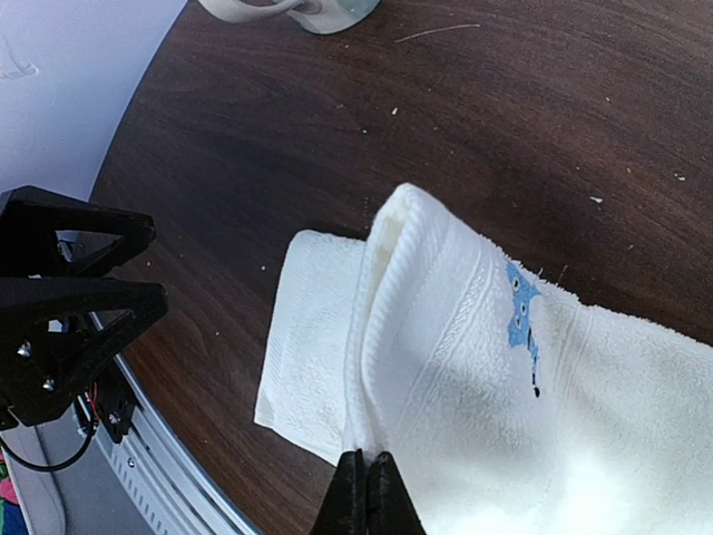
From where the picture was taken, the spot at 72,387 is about 12 cm away.
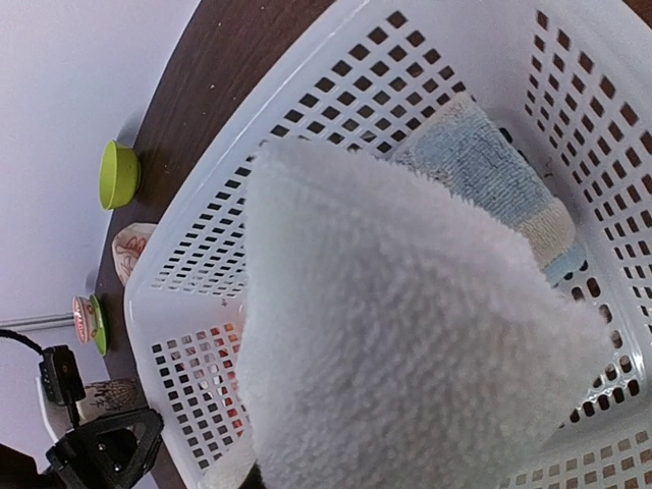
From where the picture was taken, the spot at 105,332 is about 65 cm away.
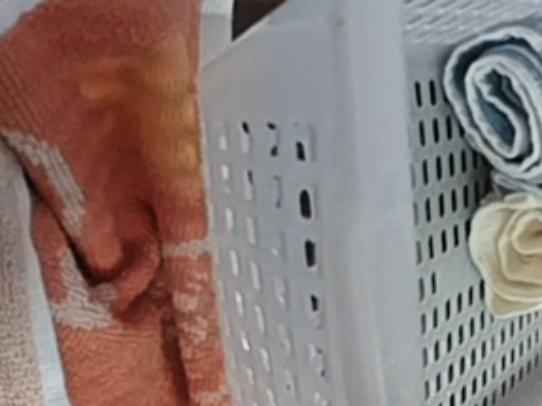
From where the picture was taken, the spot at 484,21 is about 23 cm away.
